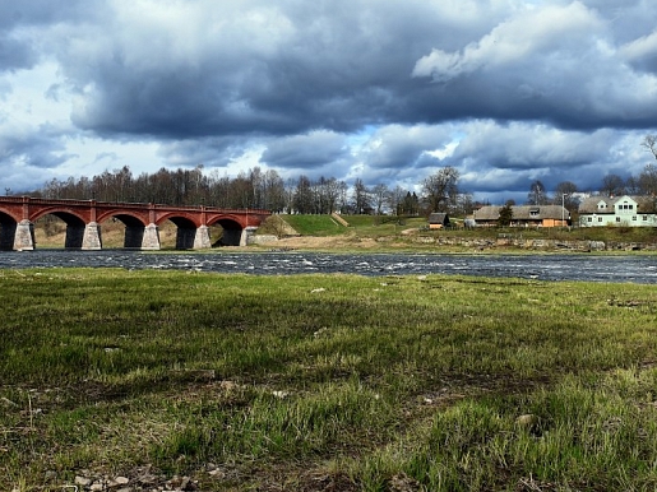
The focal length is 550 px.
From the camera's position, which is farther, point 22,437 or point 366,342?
point 366,342

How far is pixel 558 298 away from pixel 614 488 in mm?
18464

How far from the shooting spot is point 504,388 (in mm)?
8298

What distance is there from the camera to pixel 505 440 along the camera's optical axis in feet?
18.9

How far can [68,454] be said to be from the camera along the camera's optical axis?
18.5 feet

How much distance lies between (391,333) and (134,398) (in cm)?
669

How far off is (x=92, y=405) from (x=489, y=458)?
4919mm

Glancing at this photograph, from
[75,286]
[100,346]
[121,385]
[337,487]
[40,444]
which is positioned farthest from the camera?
[75,286]

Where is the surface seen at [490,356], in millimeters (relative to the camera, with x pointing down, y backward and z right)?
(2116, -10445, 3110)

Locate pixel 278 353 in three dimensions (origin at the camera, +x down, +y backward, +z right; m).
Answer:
(2.03, -10.54, -0.91)

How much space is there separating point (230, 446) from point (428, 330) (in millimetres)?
8248

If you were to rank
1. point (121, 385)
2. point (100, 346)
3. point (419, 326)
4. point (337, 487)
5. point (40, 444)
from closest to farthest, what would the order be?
point (337, 487), point (40, 444), point (121, 385), point (100, 346), point (419, 326)

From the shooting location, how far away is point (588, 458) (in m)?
5.32

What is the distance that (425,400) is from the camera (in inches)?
299

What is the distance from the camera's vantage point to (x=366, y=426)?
256 inches

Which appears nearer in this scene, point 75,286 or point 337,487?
point 337,487

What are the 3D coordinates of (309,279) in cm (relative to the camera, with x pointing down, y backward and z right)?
(184, -3008, -97)

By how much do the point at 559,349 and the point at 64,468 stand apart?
363 inches

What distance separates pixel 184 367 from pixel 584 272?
142 ft

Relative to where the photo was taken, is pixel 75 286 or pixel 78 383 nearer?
pixel 78 383

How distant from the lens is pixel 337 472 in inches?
206

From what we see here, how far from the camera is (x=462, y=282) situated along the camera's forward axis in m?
30.7

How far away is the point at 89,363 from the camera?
31.6 feet
